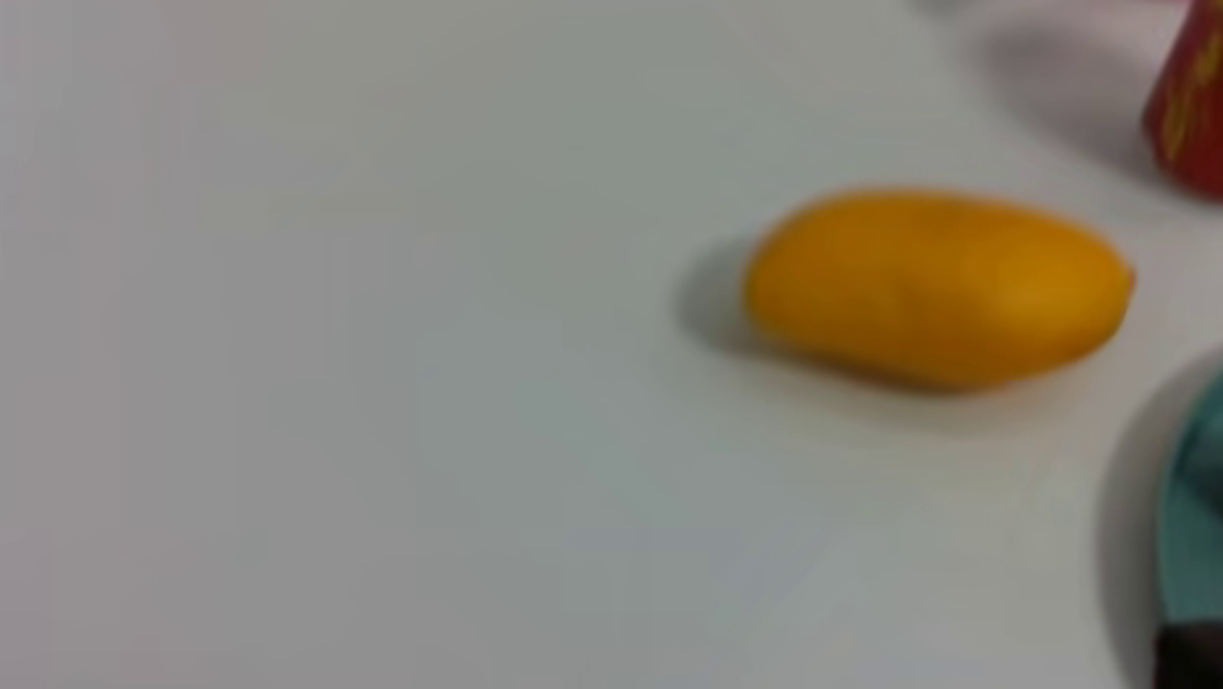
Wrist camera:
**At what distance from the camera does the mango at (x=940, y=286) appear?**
approx. 43.4 cm

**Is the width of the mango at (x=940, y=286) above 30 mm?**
yes

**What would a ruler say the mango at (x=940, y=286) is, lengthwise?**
approx. 12.1 cm

